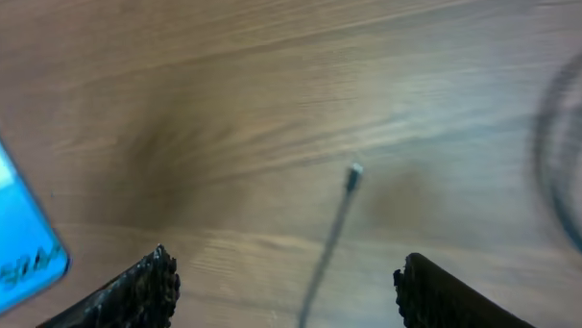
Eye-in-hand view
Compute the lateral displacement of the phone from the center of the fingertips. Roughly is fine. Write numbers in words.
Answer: five inches left
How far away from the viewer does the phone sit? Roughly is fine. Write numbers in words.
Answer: six inches
